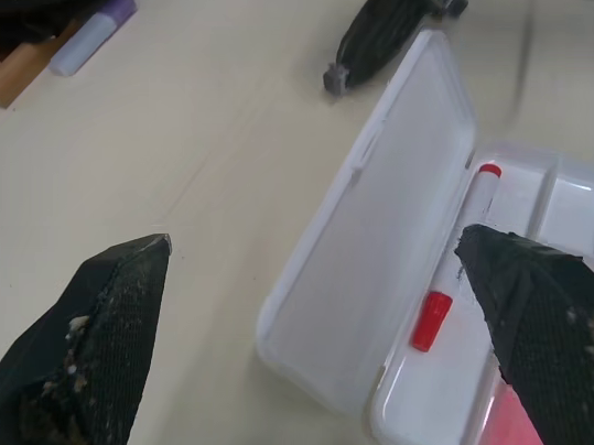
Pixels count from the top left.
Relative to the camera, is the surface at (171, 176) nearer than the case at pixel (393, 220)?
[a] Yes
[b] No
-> [b] No
